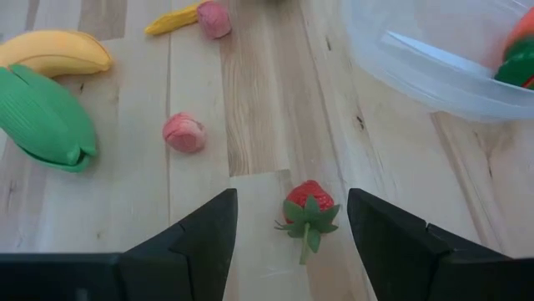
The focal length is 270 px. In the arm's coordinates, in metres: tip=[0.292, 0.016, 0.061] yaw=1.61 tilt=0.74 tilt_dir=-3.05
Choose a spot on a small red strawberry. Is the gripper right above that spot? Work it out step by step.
Small red strawberry: at (310, 205)
Where the gripper would land: (291, 217)
Error right in the picture ≈ 0.011 m
Error up in the picture ≈ 0.007 m
Picture right, in the arm's axes = (cos(yaw), sin(yaw)) = (cos(1.61), sin(1.61)) = (-0.039, 0.999)
Picture up, in the arm's axes = (-sin(yaw), cos(yaw)) = (-0.999, -0.039)
Move = error right × picture right + error up × picture up = 0.011 × (-0.039, 0.999) + 0.007 × (-0.999, -0.039) = (-0.007, 0.011) m
Goal = tip + move = (0.292, 0.016) + (-0.007, 0.011) = (0.285, 0.027) m
Length of the move = √((-0.007)² + 0.011²) = 0.013 m
Lined up (within 0.02 m)? 0.013 < 0.02, so yes
